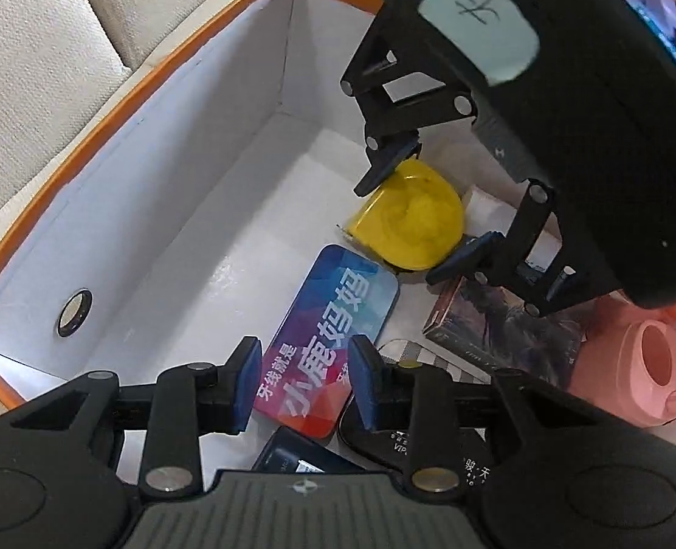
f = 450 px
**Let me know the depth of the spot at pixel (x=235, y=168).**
0.282 m

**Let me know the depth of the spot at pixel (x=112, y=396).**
0.086 m

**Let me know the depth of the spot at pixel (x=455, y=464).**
0.068 m

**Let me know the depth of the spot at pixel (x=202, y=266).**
0.260 m

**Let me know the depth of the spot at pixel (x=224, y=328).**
0.249 m

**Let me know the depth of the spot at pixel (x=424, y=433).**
0.078 m

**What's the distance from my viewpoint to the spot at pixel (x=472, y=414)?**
0.097 m

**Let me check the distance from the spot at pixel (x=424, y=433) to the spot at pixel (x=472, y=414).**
0.024 m

